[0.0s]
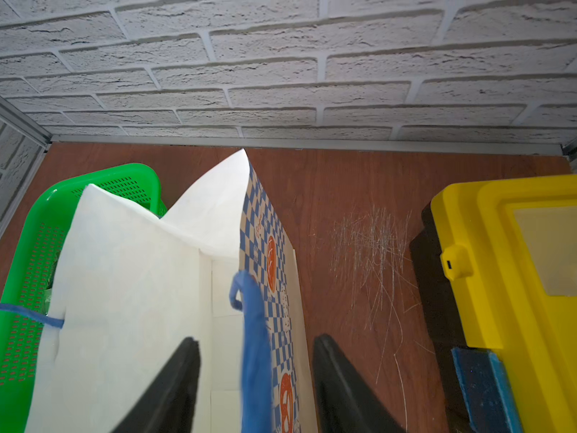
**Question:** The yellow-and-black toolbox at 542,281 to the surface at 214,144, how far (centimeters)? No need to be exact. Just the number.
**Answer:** 52

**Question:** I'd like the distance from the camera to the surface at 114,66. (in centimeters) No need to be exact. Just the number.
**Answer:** 41

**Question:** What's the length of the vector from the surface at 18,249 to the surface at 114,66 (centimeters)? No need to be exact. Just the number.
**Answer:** 35

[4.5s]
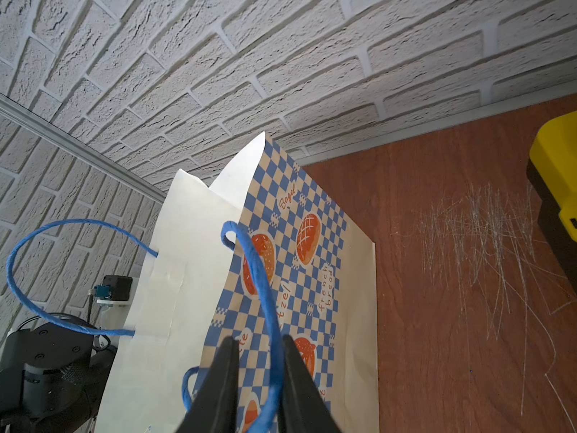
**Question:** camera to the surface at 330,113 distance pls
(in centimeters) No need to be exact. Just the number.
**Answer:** 47

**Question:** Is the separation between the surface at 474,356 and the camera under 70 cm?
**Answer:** yep

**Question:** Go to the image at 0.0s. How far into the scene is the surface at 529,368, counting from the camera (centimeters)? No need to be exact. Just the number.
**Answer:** 20

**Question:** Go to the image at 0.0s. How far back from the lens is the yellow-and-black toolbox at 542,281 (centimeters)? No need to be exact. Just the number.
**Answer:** 22

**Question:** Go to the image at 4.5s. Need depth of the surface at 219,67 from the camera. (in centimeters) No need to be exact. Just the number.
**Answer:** 41

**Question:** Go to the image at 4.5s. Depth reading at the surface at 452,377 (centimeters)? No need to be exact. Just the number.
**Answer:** 30

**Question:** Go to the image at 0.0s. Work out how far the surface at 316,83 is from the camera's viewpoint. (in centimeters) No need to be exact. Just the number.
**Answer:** 41

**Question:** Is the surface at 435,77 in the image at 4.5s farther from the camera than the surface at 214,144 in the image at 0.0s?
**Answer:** nope

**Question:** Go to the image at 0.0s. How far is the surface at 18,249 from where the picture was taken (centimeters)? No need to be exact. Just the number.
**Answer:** 37

